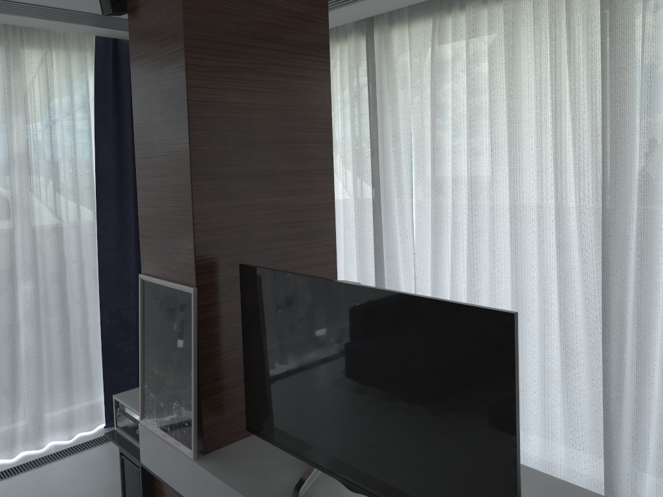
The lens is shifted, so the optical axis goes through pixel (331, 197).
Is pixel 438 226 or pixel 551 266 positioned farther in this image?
pixel 438 226

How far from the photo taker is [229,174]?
7.94 ft

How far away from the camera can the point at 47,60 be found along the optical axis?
3.46 m

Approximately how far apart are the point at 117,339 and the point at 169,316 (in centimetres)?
157

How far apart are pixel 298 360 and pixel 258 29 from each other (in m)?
1.41

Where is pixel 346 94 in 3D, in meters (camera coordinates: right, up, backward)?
(0.10, 0.68, -3.76)

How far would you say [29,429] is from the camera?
11.4ft

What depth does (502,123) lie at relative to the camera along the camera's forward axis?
2.98m

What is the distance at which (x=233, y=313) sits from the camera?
244 centimetres

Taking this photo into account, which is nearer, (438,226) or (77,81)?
(438,226)

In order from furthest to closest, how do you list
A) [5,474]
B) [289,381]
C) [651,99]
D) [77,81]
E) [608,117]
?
1. [77,81]
2. [5,474]
3. [608,117]
4. [651,99]
5. [289,381]

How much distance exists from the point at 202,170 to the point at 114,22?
1505mm

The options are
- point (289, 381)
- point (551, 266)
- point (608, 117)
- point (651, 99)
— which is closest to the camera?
point (289, 381)

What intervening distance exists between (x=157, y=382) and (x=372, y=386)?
1.19 metres

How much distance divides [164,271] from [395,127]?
1.64 metres

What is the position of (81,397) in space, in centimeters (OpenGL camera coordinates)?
(-161, -129, -369)

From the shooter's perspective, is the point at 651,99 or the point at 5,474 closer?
the point at 651,99

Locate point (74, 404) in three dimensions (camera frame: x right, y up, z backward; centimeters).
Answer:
(-163, -132, -364)

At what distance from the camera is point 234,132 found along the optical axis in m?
2.43

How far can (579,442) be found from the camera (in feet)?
8.99

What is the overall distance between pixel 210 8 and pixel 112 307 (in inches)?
90.1

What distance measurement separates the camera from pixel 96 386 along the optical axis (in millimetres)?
3765

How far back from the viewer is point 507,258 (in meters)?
3.01
